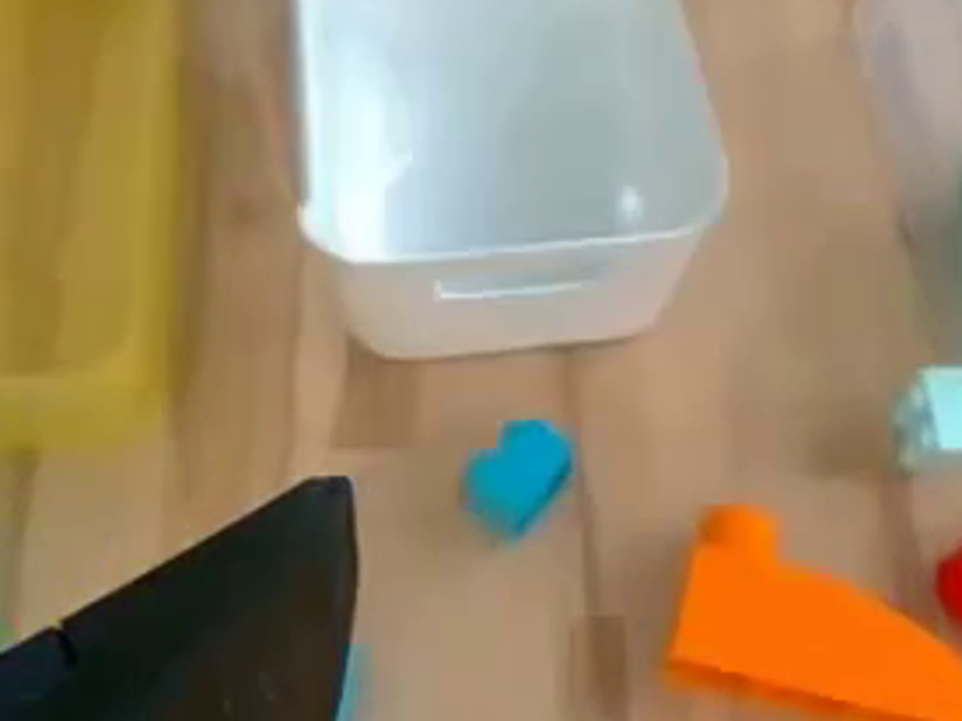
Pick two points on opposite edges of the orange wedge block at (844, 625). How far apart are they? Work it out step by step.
Actual size: about 8.8 cm
Edges: (688, 586), (959, 654)
Size in the image = sqrt((959 - 688)^2 + (654 - 586)^2) = 279 px
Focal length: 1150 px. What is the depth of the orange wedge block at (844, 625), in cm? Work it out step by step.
Distance = focal length * actual size / size in the image = 1150 * 8.8 / 279 = 36.3 cm
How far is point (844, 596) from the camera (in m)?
0.36
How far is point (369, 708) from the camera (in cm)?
36.2
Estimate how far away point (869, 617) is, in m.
0.36
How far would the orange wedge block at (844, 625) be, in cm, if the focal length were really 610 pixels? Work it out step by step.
Distance = focal length * actual size / size in the image = 610 * 8.8 / 279 = 19.2 cm
